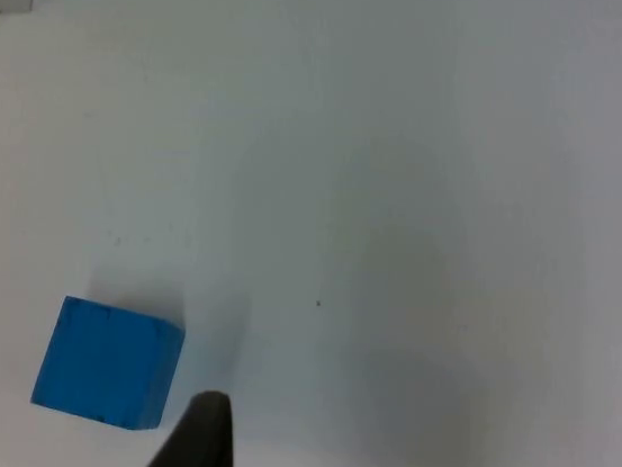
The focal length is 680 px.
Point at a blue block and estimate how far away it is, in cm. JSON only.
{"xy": [110, 359], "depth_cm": 30.0}
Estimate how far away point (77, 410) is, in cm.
29.6
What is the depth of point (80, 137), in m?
0.382
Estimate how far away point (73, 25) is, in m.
0.401
